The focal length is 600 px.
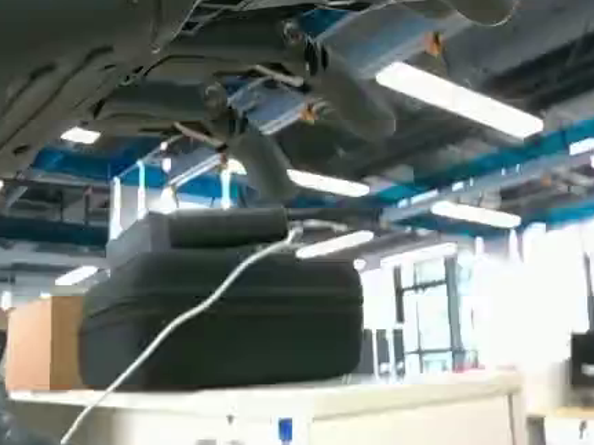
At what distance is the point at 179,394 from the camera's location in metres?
0.465

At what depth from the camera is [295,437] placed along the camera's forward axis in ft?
1.073

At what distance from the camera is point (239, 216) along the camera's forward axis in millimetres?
523

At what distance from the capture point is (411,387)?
1.185 feet
